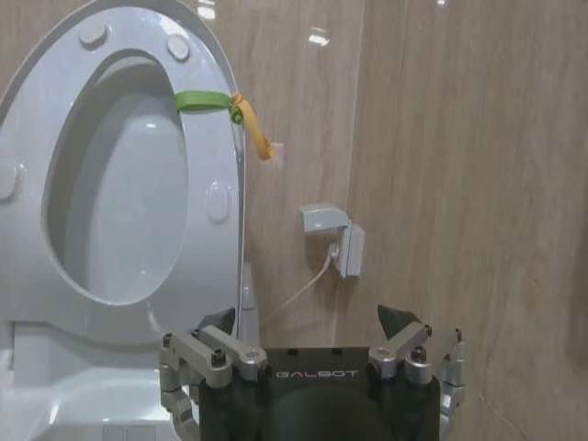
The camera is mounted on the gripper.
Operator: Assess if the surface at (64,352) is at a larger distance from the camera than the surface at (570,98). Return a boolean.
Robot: True
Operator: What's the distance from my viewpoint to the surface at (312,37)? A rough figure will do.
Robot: Roughly 813 mm
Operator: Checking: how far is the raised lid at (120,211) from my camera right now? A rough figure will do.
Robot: Roughly 508 mm
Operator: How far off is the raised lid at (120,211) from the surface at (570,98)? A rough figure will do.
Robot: Roughly 621 mm
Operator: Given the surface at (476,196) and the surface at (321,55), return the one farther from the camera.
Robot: The surface at (321,55)
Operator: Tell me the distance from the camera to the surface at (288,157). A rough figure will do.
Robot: Roughly 834 mm
